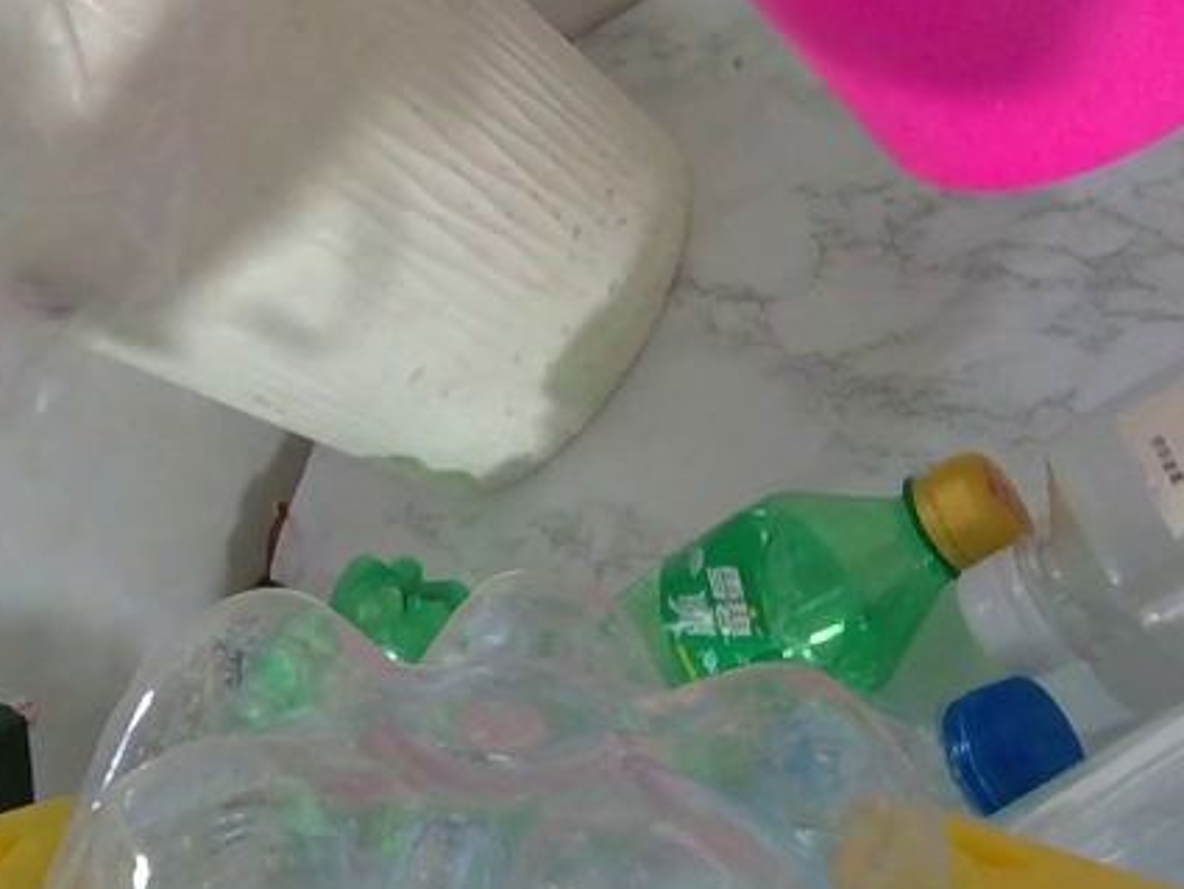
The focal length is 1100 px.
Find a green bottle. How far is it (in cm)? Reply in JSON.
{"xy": [820, 581], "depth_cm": 29.4}
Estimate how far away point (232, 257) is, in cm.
40.4
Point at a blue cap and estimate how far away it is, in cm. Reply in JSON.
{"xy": [1012, 742], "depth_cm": 24.2}
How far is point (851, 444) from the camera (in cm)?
37.0
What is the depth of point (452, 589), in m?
0.476
